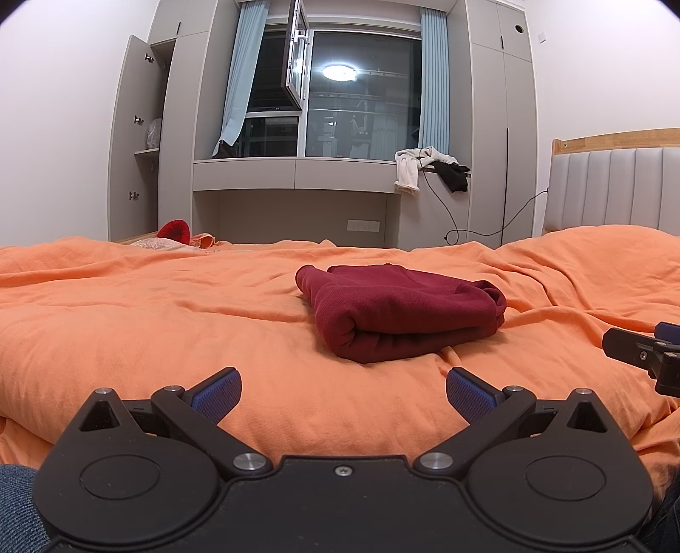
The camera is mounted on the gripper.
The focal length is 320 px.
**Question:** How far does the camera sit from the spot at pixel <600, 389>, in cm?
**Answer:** 23 cm

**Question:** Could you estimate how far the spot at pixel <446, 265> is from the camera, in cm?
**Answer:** 73 cm

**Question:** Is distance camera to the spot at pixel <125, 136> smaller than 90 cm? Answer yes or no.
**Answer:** no

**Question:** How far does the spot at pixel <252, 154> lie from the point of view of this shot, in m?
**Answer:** 2.49 m

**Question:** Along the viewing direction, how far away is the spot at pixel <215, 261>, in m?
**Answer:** 0.64 m

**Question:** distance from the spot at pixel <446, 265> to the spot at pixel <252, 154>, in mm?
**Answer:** 2347 mm

